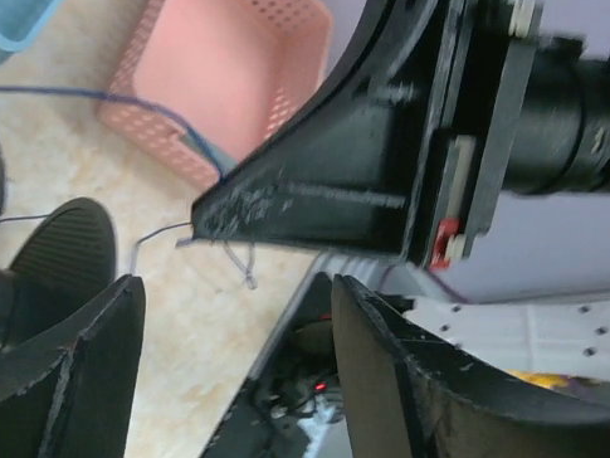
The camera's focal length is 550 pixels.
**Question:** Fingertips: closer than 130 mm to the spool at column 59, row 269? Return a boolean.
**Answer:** false

